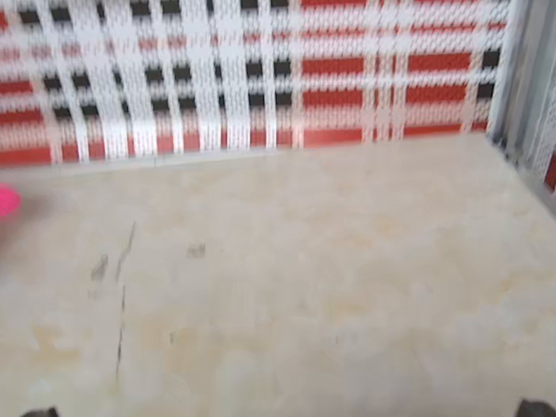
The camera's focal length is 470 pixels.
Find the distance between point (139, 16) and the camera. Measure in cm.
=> 47 cm, roughly.
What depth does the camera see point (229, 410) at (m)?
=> Depth: 0.29 m.
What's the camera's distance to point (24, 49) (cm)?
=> Its depth is about 49 cm.
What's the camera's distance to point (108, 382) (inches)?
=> 12 in from the camera.
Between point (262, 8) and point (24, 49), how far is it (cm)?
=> Straight line: 25 cm.
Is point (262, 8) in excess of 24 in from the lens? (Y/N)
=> N
